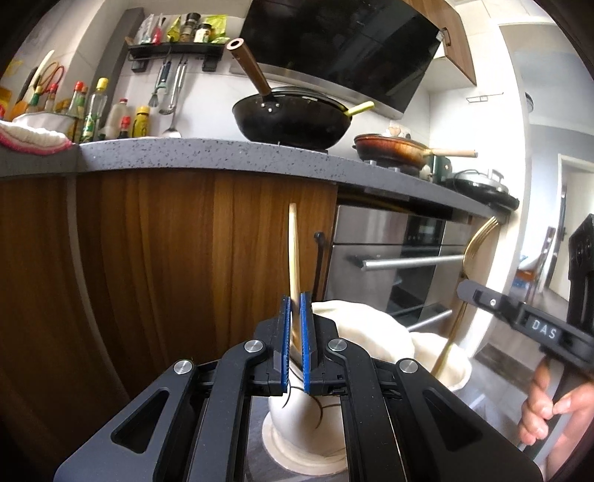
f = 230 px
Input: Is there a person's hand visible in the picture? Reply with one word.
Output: Yes
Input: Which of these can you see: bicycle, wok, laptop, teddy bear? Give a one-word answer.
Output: Wok
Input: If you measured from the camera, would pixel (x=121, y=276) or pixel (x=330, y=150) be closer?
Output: Pixel (x=121, y=276)
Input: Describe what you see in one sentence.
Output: A gripper is in front of a white container in a kitchen, with wooden cabinets, an oven, and pans on a grey speckled counter above.
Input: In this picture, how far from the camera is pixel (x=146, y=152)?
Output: 25 cm
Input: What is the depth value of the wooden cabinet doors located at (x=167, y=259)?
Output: 33 cm
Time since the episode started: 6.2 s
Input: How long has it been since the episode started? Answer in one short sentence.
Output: It has been 6.2 s since the episode started.
